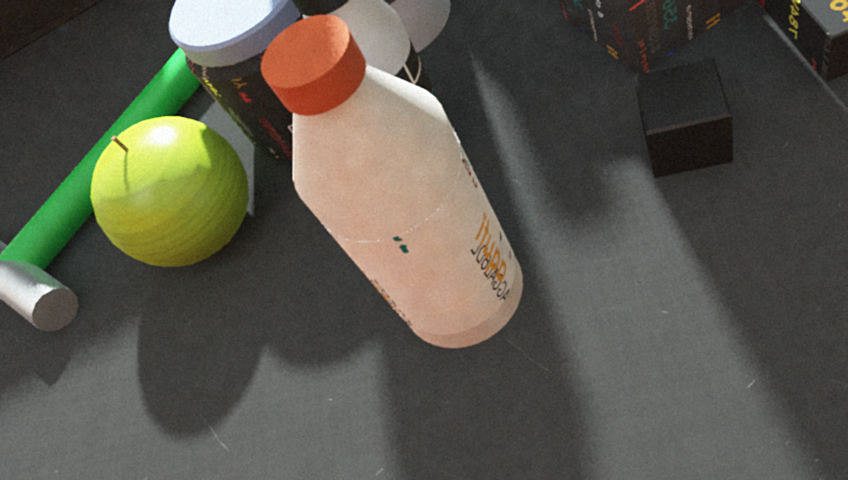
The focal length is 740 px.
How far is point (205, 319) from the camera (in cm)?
39.9
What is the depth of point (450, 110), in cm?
41.7
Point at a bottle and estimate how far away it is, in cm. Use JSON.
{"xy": [393, 186], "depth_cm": 24.5}
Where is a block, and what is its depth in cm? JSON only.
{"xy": [685, 118], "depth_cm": 31.7}
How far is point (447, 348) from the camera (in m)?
0.34
